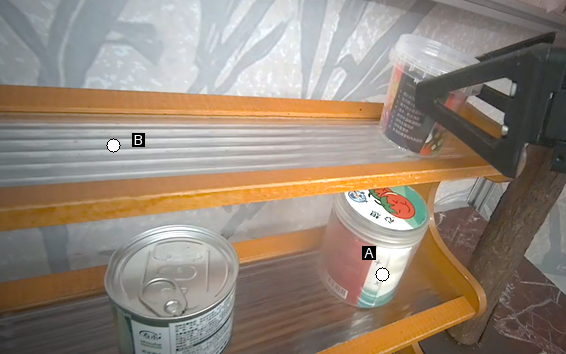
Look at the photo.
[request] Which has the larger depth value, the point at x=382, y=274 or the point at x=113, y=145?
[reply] the point at x=382, y=274
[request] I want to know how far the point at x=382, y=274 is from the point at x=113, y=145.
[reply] 205mm
